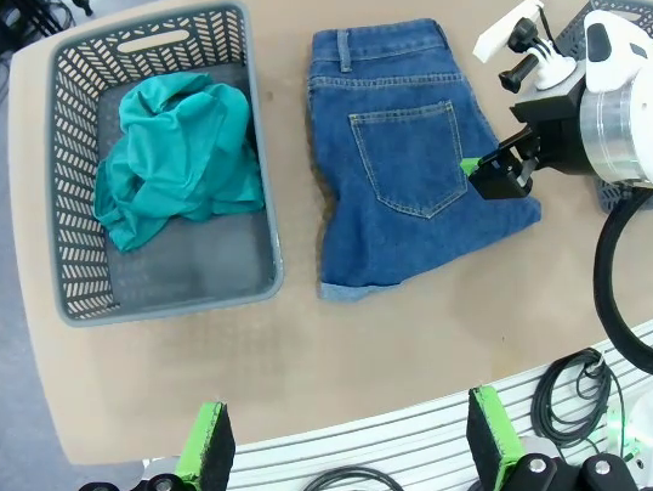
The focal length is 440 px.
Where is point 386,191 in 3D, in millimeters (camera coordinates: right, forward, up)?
(67, 484, 61)

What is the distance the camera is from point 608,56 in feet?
0.78

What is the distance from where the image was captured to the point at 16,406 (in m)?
1.24

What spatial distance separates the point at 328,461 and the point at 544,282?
1.364 feet

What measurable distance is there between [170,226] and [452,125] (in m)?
0.35

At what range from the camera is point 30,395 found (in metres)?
1.25

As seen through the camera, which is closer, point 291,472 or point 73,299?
point 73,299

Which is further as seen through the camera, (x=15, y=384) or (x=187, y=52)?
(x=15, y=384)

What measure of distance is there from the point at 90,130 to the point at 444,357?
0.51 metres

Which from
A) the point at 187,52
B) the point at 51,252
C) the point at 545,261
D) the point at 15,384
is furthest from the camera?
the point at 15,384

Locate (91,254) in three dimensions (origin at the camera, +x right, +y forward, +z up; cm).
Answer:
(-26.1, 44.0, -0.8)

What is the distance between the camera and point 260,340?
1.619 ft

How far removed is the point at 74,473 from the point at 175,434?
1.21 meters

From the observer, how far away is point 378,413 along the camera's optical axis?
499mm

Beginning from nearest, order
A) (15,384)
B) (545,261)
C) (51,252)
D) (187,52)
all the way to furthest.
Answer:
(51,252), (187,52), (545,261), (15,384)

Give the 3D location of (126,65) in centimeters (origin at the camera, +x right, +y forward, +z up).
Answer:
(-23.8, 45.5, 21.6)

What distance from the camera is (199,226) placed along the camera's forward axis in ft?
1.62

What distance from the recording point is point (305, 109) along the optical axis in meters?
0.52

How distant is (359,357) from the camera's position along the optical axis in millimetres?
501

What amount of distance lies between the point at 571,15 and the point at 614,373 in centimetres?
64.1

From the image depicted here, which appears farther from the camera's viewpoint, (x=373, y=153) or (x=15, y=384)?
(x=15, y=384)

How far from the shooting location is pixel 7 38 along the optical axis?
1.23 m

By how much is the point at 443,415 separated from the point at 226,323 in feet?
1.26
